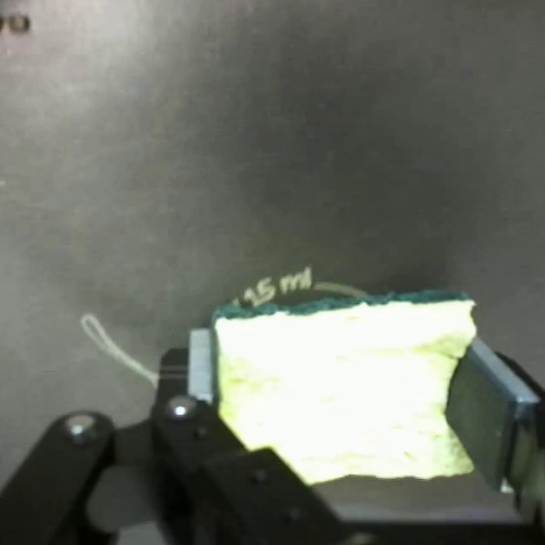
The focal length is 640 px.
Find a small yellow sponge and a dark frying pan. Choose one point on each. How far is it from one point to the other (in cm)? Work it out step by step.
Small yellow sponge: pixel (340, 385), depth ~ 15.6 cm
Dark frying pan: pixel (45, 246), depth ~ 16.5 cm
Gap in the image plane ~ 8.2 cm
Depth gap = 16.5 - 15.6 = 0.9 cm
Straight-line distance = sqrt(gap in the image plane**2 + depth gap**2) = sqrt(8.2**2 + 0.9**2) = 8.2 cm
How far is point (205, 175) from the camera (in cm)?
15.4
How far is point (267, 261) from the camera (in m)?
0.16
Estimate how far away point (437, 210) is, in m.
0.15
